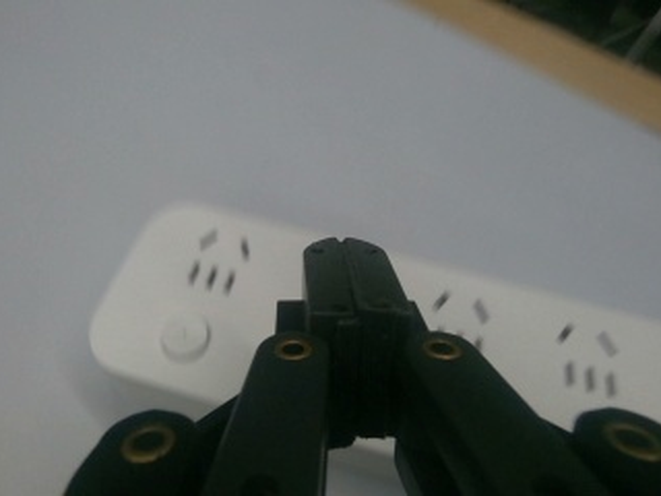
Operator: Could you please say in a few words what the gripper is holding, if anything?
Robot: Nothing, it's empty
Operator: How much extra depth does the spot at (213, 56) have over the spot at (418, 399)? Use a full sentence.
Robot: The range offset of the spot at (213, 56) beyond the spot at (418, 399) is 0.179 m.
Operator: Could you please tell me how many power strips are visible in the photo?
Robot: There is one power strip.
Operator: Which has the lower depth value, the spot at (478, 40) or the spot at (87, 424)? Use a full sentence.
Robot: Of the two, the spot at (478, 40) and the spot at (87, 424), the one nearest the camera is the spot at (87, 424).
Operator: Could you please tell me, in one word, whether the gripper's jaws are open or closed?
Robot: Closed
